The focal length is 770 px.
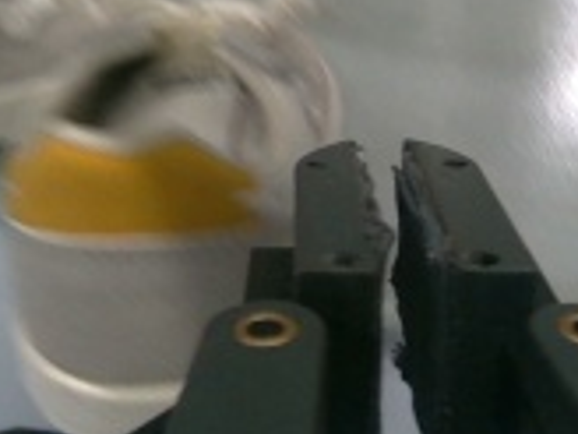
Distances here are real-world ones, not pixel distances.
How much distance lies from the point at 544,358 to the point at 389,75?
21.8 cm

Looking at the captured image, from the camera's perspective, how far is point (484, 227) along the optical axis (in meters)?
0.082

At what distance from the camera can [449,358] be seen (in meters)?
0.075

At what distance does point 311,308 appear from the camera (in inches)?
3.04

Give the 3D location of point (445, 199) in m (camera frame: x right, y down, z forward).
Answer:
(0.018, -0.002, 0.087)

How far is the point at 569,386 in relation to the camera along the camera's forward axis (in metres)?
0.061

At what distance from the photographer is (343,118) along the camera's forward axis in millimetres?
259

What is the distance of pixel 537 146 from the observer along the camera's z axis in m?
0.247

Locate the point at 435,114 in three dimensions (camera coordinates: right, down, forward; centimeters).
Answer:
(5.0, -3.5, 25.9)

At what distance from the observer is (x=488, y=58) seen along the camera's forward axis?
28.0cm

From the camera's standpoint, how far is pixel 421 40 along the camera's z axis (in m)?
0.287

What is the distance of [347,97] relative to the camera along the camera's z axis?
10.45 inches

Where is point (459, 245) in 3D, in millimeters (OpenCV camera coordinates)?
(18, 3, 78)
